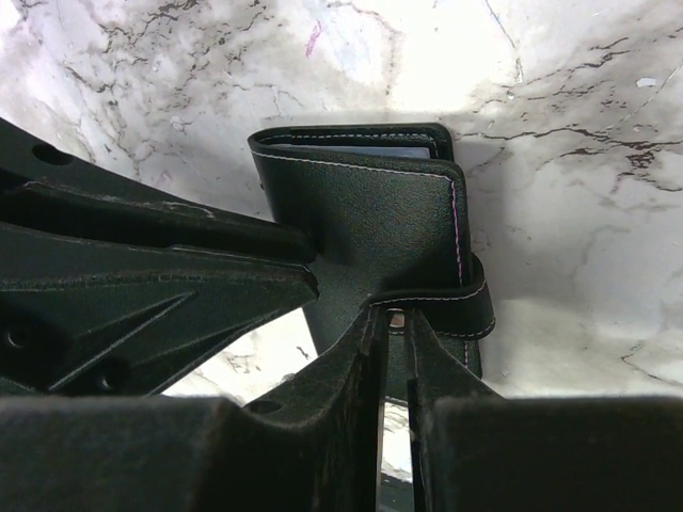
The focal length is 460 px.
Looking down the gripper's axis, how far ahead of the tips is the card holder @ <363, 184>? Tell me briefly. Around 2.4 centimetres to go.
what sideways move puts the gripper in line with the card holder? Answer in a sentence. That's 0.9 centimetres left.
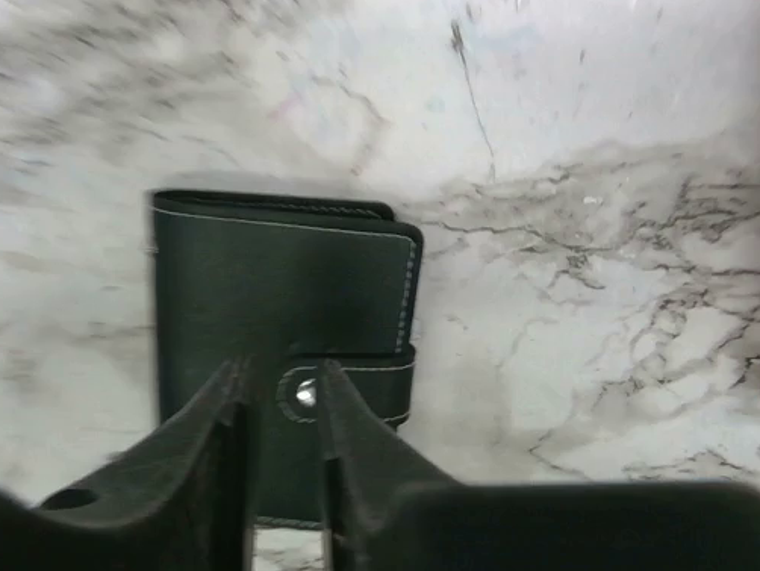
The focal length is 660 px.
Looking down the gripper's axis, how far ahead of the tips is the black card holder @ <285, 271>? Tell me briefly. Around 4.2 centimetres to go.
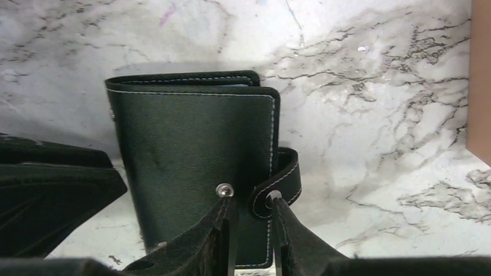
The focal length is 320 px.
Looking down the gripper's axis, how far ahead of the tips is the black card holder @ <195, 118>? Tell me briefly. Around 2.6 centimetres to go.
